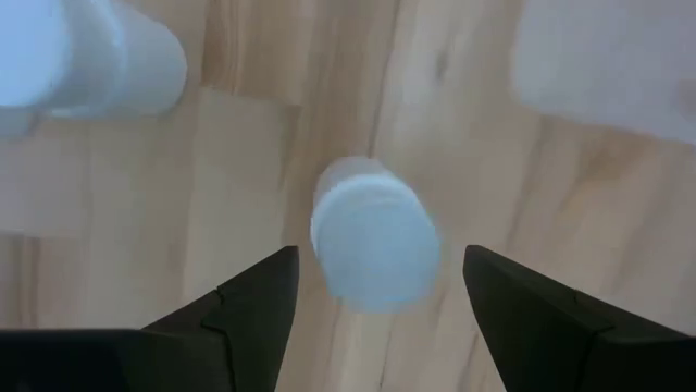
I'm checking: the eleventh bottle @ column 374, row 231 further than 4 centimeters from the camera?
yes

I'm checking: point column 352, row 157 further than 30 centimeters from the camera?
no

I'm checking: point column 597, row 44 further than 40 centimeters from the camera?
no

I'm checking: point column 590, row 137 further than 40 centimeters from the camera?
no

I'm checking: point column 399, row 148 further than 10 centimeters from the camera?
yes

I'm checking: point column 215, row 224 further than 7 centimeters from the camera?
yes

